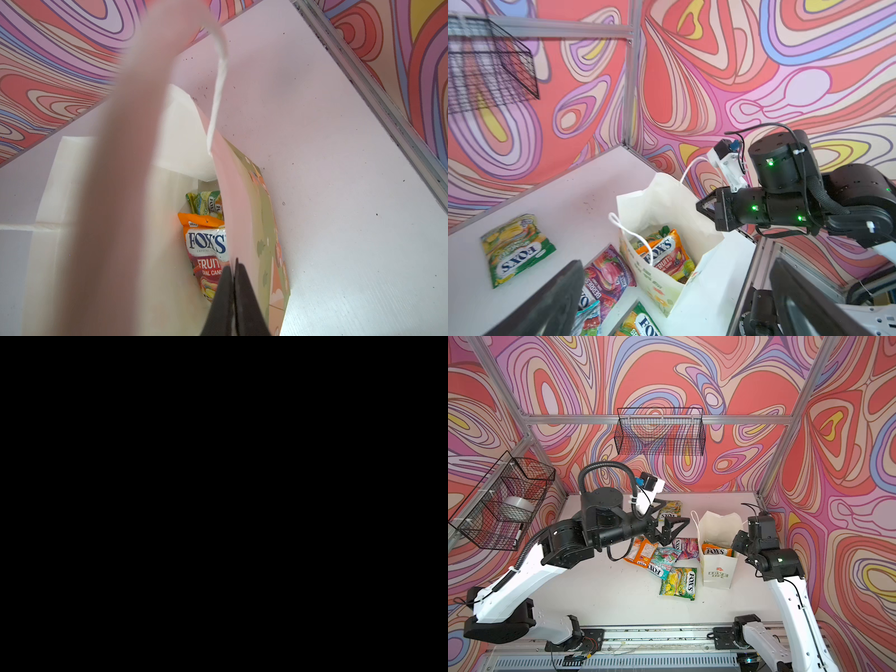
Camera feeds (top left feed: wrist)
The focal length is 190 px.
- Give the depth of the orange packet near (206, 241) relative to the camera. (in inches) Digits only.
= 9.4
- Range to the point at (374, 319), in inches? Digits only.
= 10.4
- Need depth of the green packet near (206, 200) from the camera. (in inches) Digits only.
= 12.1
- For the log: distance between the green packet near (206, 200) and the orange packet near (206, 241), in inches? Digits only.
= 3.0
- Relative to the camera, is the point at (335, 253) farther off than the point at (283, 26)? True or false?
= False.
